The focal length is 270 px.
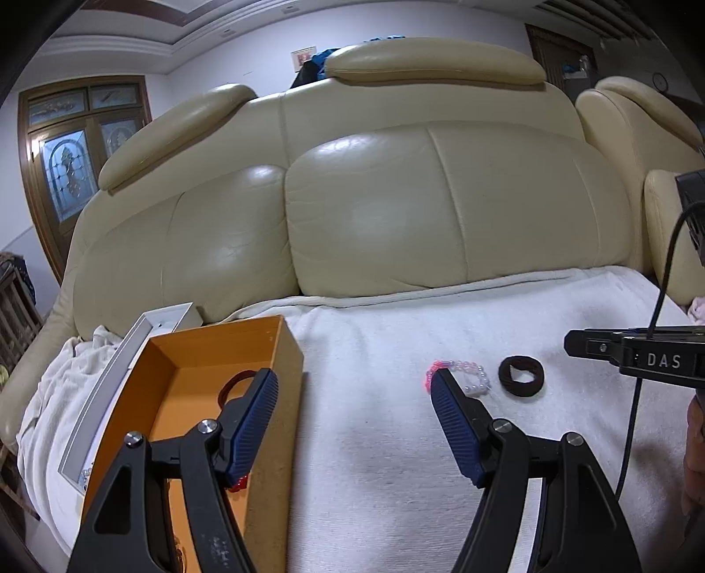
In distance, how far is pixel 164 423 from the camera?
235 mm

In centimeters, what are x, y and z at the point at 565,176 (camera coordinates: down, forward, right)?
(-20.8, 30.8, 35.3)

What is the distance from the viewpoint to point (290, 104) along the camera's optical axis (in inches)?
17.64

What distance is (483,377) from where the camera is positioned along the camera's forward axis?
0.729ft

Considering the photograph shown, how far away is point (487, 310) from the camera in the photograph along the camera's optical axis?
0.301 m

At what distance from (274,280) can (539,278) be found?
1.332ft

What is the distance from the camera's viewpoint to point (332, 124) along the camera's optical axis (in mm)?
443

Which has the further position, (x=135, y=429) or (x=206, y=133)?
(x=206, y=133)

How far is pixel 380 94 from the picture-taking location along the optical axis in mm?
416

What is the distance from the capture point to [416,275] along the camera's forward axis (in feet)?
1.153

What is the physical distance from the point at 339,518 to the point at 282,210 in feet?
1.377

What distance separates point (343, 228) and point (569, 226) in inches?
14.03

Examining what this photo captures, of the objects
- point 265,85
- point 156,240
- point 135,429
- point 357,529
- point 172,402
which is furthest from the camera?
point 265,85

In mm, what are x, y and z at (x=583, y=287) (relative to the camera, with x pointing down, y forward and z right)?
(-22, 290, 338)

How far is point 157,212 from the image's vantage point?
17.72 inches

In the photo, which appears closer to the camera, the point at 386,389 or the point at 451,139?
the point at 386,389

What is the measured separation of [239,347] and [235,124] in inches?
19.49
